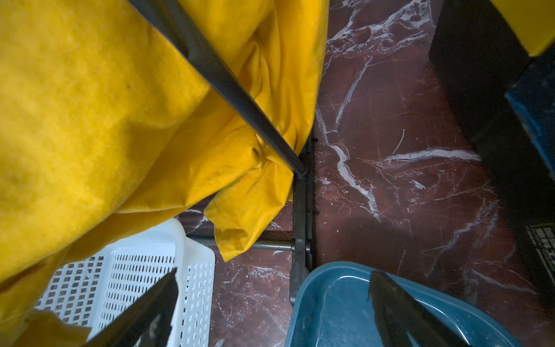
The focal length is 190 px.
Question: Sideways and up-down adjustment to point the claw at the cloth at x=122, y=140, in cm? A rough figure will do.
Answer: Left 8 centimetres; up 6 centimetres

Question: Moving forward 2 centimetres along where it's aimed, does the hand stay short of the cloth at x=122, y=140? Reply YES or NO.
Answer: YES

